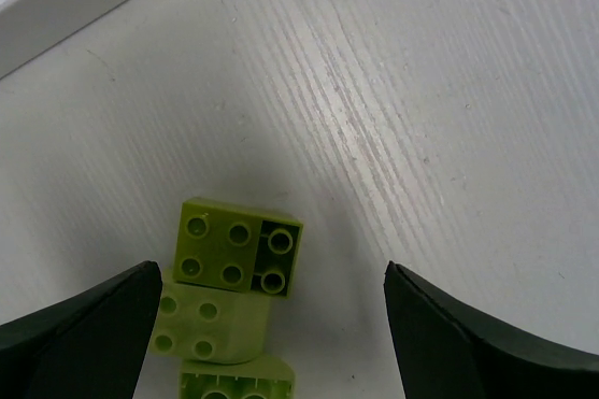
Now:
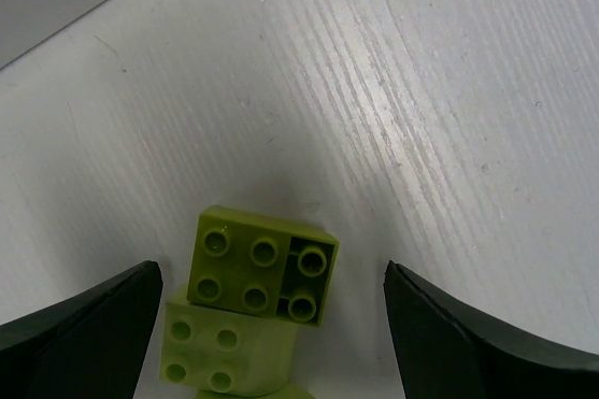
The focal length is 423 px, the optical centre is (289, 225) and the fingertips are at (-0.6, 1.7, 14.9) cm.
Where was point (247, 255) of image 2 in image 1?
[224, 237]
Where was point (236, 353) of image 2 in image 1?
[216, 323]
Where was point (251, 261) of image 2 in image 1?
[228, 242]
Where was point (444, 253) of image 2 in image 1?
[395, 234]
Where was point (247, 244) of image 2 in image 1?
[224, 227]
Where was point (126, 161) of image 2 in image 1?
[115, 160]
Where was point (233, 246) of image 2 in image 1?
[212, 230]
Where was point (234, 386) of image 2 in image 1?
[215, 353]
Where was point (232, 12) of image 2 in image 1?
[208, 29]
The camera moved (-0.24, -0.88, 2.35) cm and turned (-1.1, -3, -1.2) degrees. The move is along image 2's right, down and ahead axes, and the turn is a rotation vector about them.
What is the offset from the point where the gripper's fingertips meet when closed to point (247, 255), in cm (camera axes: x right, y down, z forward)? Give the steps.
In image 1: (224, 237)
Lens distortion: small
Without the rotation = (224, 237) rotated by (1.1, 3, 1.2) degrees = (246, 228)
Parallax in y = 228 - 255 = -27 px
Pixels from centre = 228 - 225 = 3 px
Depth = (focal length * move down - pixels from centre * move ahead) / parallax = (423 * (-0.88) - 3 * 2.35) / (-27) = (-372.24 - 7.05) / (-27) = -379.29 / (-27) = 14.0 cm
Right of the camera = (x - centre x) * depth / focal length = (247 - 289) * 14.0 / 423 = -1.4 cm
Down from the camera = (y - centre y) * depth / focal length = (255 - 225) * 14.0 / 423 = 1.0 cm
From the fingertips = (right, down, depth) - fingertips = (-1.4, 1.0, 14.0) - (-0.6, 1.7, 14.9) = (-0.8, -0.7, -0.9) cm
If I closed now, would that point be between the fingertips? maybe
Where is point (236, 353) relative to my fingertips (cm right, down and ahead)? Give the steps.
In image 1: (216, 323)
Lens distortion: small
Without the rotation = (216, 323) rotated by (1.1, 3, 1.2) degrees = (237, 312)
Parallax in y = 312 - 353 = -41 px
Pixels from centre = 312 - 225 = 87 px
Depth = (focal length * move down - pixels from centre * move ahead) / parallax = (423 * (-0.88) - 87 * 2.35) / (-41) = (-372.24 - 204.45) / (-41) = -576.69 / (-41) = 14.1 cm
Right of the camera = (x - centre x) * depth / focal length = (236 - 289) * 14.1 / 423 = -1.8 cm
Down from the camera = (y - centre y) * depth / focal length = (353 - 225) * 14.1 / 423 = 4.3 cm
From the fingertips = (right, down, depth) - fingertips = (-1.8, 4.3, 14.1) - (-0.6, 1.7, 14.9) = (-1.2, 2.6, -0.8) cm
If I closed now, would that point be between the fingertips? maybe
